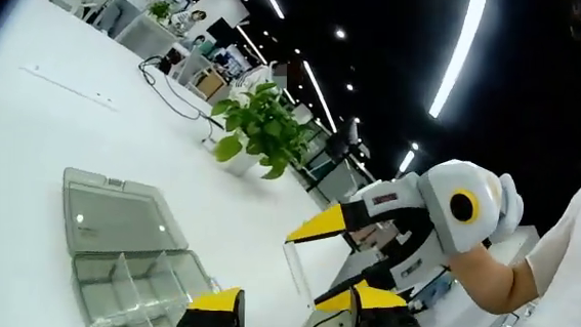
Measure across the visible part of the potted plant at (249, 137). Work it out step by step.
Real size ~ 26.8 cm
Endpoints: (218, 160), (288, 111)
Size in the image = sqrt((288 - 218)**2 + (160 - 111)**2) = 85 px
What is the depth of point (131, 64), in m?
0.531
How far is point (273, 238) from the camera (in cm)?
61.6
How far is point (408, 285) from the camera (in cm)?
15.2
